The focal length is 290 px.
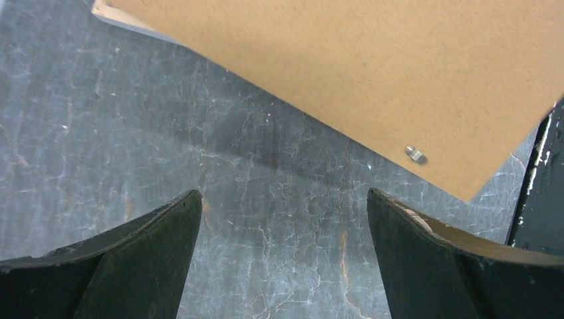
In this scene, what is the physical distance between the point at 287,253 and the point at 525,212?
26.2 cm

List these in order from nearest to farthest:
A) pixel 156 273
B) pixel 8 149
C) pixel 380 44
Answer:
pixel 156 273 < pixel 380 44 < pixel 8 149

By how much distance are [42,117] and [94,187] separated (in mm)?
122

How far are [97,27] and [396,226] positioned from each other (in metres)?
0.448

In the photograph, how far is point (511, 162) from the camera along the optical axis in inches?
12.26

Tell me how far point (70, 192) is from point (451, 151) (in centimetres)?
43.5

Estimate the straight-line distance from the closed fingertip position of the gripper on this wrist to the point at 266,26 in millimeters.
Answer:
108

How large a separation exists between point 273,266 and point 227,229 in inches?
2.73

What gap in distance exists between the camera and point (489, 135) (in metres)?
0.218

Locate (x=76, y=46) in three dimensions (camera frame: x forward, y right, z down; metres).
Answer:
(0.381, -0.282, -0.152)

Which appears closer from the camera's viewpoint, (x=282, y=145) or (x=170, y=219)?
(x=170, y=219)

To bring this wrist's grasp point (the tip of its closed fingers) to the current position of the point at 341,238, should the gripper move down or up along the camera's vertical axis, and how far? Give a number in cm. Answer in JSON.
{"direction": "down", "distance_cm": 7.0}

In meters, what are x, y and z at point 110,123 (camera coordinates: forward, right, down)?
(0.368, -0.227, -0.047)

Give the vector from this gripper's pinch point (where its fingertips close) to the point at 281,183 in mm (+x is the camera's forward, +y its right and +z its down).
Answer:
(189, -4, 9)

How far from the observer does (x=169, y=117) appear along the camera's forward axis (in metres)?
0.360

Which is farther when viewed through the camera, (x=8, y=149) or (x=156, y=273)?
(x=8, y=149)

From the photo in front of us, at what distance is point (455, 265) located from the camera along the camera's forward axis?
0.234 feet

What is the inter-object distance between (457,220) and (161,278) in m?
0.316

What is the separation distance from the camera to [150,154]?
35.9 centimetres

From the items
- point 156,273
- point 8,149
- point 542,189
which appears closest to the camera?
point 156,273

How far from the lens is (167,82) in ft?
1.192

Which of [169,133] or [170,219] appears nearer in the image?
[170,219]

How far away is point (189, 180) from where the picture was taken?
1.153 ft

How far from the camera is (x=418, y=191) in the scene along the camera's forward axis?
32.1 cm

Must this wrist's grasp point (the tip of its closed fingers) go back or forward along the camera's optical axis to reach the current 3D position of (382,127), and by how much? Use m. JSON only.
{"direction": "forward", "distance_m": 0.058}

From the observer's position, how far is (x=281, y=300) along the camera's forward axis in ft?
1.083

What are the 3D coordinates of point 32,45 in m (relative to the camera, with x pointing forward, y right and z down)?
(0.389, -0.347, -0.157)
